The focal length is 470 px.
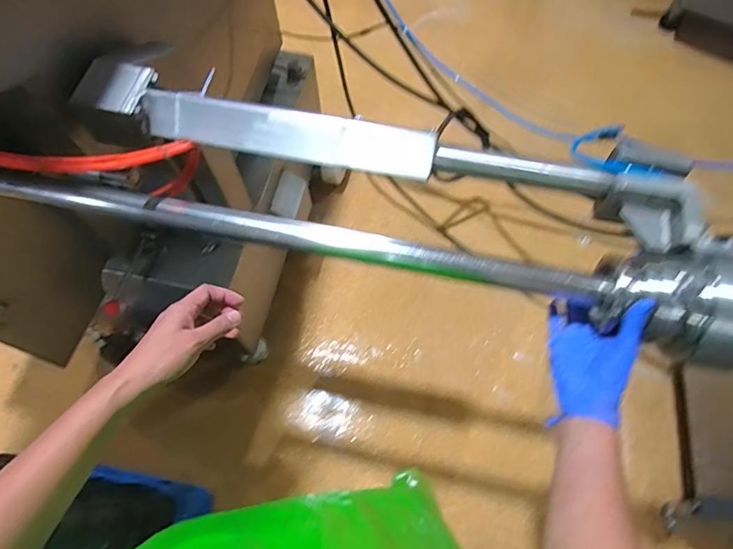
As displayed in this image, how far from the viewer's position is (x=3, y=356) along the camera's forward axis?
1562 millimetres

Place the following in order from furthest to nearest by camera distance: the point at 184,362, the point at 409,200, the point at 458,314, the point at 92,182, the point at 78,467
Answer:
the point at 409,200, the point at 458,314, the point at 92,182, the point at 184,362, the point at 78,467

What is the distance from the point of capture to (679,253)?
0.547m

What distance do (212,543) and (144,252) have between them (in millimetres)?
938

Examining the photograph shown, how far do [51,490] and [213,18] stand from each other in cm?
115.2

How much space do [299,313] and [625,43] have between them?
175.8cm

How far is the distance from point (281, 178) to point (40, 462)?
3.514ft

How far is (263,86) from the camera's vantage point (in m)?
1.414

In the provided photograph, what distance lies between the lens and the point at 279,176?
4.309ft

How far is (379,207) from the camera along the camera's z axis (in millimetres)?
1735

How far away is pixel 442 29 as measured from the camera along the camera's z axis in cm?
199.3

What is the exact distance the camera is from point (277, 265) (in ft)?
4.619

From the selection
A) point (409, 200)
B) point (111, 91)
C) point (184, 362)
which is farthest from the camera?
point (409, 200)

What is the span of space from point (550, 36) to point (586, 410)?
1.970m

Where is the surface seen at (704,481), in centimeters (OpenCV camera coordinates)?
(80.8, 49.5, 112.9)

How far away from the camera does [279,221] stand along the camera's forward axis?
0.614 m

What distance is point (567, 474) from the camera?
1.428ft

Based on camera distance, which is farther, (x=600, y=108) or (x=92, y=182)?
(x=600, y=108)

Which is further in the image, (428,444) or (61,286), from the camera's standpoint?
(428,444)

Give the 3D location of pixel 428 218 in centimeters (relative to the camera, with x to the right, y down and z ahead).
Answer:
(22.8, -20.5, 172.5)

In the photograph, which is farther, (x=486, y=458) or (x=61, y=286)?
(x=486, y=458)

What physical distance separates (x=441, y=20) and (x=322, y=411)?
1.663m

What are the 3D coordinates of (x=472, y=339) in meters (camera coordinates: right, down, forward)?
(0.338, 0.209, 1.515)
